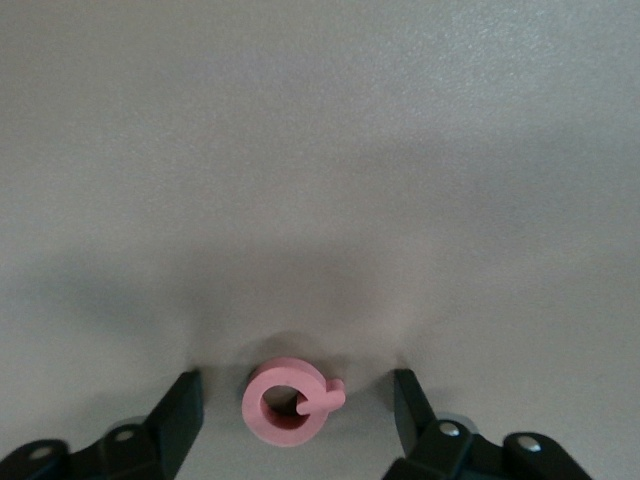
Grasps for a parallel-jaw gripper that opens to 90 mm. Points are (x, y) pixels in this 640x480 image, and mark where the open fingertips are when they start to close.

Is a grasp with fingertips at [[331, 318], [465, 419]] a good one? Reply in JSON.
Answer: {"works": false, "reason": "misses"}

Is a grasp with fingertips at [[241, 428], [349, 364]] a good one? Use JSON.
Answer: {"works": true}

